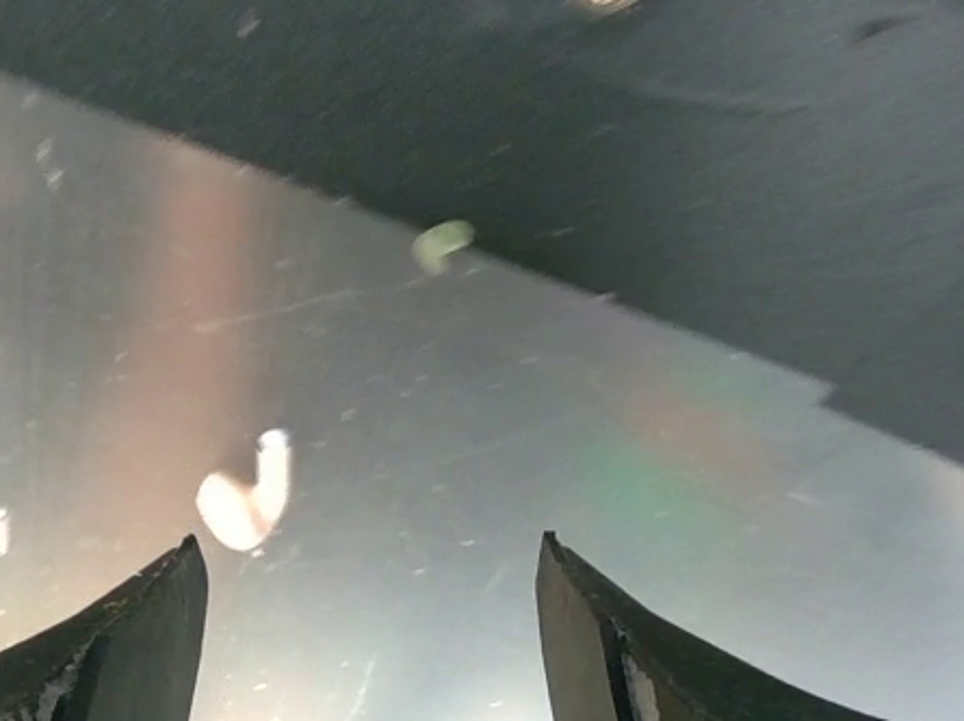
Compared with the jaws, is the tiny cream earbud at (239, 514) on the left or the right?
left

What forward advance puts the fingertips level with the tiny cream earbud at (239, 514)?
0.037m

